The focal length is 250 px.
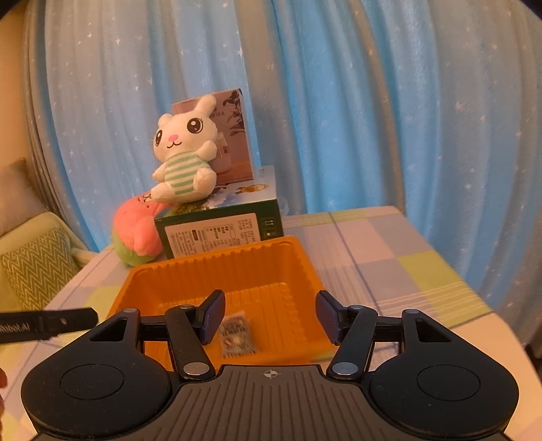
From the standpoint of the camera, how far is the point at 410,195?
2.030 feet

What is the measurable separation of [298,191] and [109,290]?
50.8cm

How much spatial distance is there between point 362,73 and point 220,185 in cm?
42.6

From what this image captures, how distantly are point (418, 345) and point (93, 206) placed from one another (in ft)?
4.55

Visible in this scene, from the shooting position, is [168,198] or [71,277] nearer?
[168,198]

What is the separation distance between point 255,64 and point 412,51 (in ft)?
1.30

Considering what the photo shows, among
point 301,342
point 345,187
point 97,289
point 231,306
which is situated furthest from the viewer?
point 345,187

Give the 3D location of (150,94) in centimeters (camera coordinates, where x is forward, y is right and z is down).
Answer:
(66.5, -39.0, -45.4)

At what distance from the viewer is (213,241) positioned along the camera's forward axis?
1.308 ft

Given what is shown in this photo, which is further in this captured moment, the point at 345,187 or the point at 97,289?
the point at 345,187

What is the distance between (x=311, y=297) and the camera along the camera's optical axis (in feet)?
0.93

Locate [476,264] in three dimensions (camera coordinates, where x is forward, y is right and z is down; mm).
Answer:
(636, 685, 99)

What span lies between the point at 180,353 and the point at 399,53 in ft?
2.29

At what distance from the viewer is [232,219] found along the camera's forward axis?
0.38m

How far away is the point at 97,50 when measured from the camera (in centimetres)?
62.6

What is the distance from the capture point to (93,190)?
39.67 inches

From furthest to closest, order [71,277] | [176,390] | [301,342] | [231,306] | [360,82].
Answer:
1. [71,277]
2. [360,82]
3. [231,306]
4. [301,342]
5. [176,390]

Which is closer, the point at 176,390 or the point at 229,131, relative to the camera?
the point at 176,390

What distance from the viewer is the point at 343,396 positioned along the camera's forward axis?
0.154ft

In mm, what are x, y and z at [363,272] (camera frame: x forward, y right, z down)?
(385, 149, 61)

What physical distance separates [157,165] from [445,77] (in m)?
0.90

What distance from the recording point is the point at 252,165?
1.623 feet

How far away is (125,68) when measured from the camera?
608 millimetres
